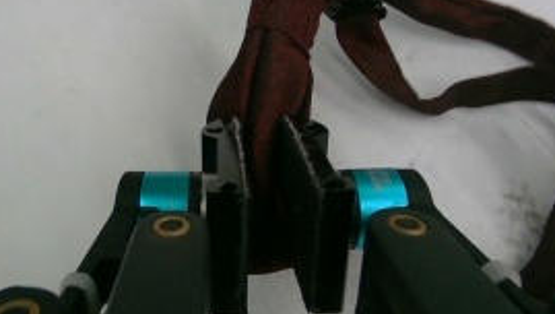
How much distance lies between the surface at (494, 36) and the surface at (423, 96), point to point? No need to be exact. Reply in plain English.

Going straight from the surface at (494, 36) to the surface at (423, 96) covers 4 cm.

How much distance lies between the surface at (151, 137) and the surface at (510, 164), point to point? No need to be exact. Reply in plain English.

Going straight from the surface at (151, 137) to the surface at (510, 164) covers 12 cm.

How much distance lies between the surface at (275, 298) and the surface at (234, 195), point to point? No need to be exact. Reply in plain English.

Going straight from the surface at (275, 298) to the surface at (234, 195) covers 7 cm.

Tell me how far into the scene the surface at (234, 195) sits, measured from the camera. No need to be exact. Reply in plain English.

From the lens, the surface at (234, 195) is about 8 cm away.

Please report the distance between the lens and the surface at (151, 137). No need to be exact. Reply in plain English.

The distance between the lens and the surface at (151, 137) is 15 cm.

